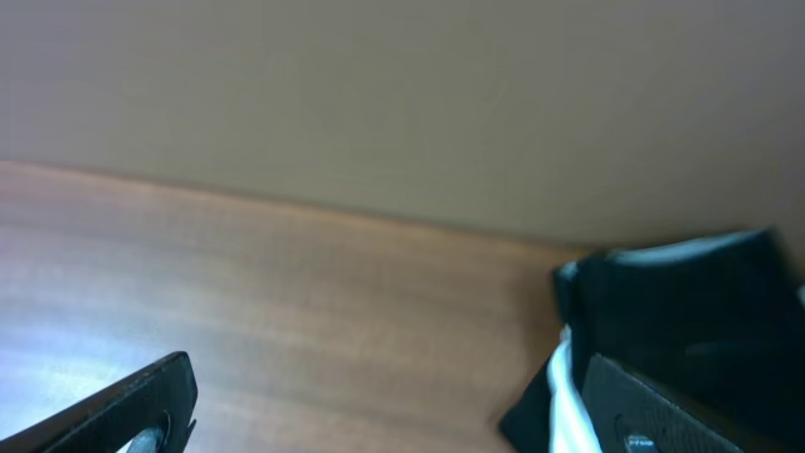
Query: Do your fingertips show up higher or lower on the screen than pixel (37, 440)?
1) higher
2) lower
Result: 1
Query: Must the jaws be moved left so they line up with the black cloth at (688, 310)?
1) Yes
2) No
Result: 2
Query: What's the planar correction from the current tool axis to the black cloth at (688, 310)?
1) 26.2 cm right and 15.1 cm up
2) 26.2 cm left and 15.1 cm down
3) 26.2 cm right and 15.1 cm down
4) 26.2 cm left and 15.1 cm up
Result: 3
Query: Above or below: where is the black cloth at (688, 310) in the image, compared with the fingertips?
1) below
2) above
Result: 2
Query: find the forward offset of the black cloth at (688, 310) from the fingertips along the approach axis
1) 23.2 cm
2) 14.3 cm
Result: 1
